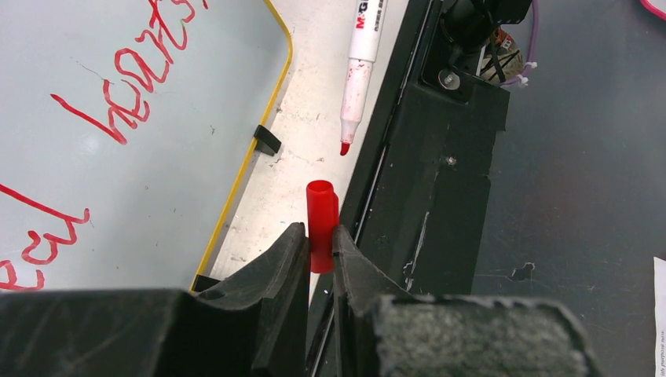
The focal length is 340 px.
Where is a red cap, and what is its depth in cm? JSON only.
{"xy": [322, 198], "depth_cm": 13.4}
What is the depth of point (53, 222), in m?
0.187
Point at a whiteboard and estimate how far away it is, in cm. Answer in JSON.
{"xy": [142, 78], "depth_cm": 22.0}
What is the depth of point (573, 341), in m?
0.031
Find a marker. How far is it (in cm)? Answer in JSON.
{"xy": [368, 23], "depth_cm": 11.0}
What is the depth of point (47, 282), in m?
0.189
